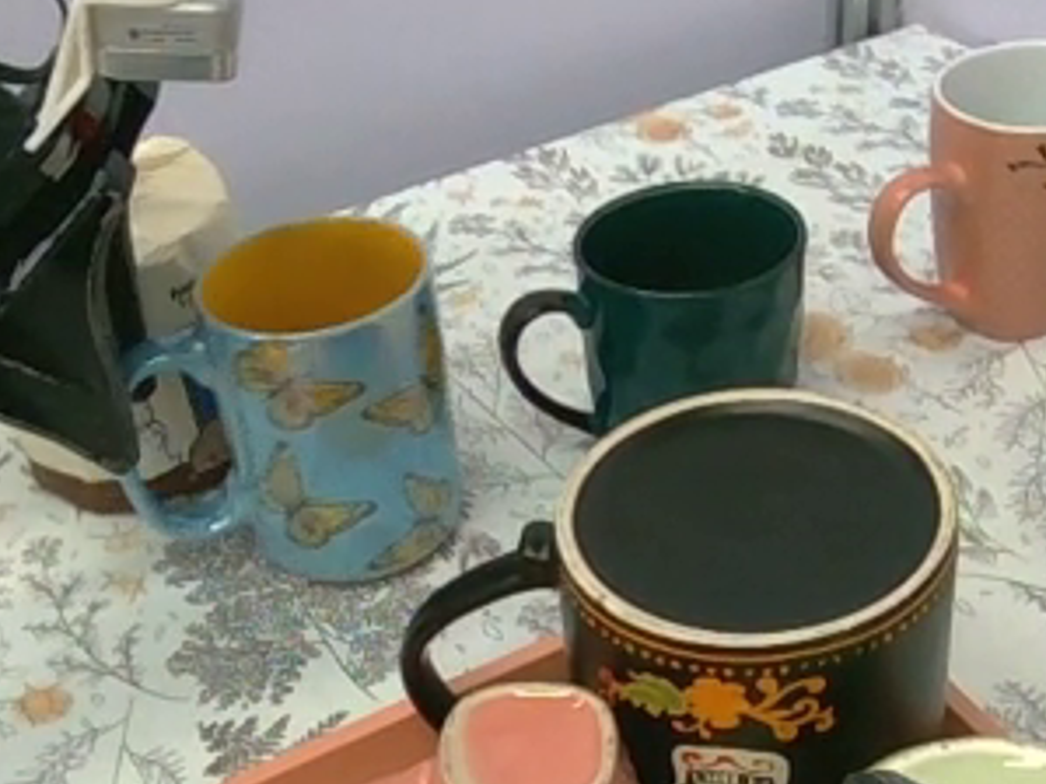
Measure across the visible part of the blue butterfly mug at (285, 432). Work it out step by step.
Actual size ≈ 12.7 cm
Opposite edges: (258, 234), (305, 574)
Size in pixels = √((305 - 258)² + (574 - 234)²) = 343 px
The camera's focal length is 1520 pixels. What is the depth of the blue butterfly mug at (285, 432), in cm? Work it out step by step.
Distance = focal length × actual size / size in pixels = 1520 × 12.7 / 343 = 56.3 cm
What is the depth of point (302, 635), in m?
0.572
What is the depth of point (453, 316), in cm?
72.0
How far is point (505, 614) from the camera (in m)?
0.562
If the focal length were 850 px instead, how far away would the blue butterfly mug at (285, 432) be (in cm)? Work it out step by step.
Distance = focal length × actual size / size in pixels = 850 × 12.7 / 343 = 31.5 cm
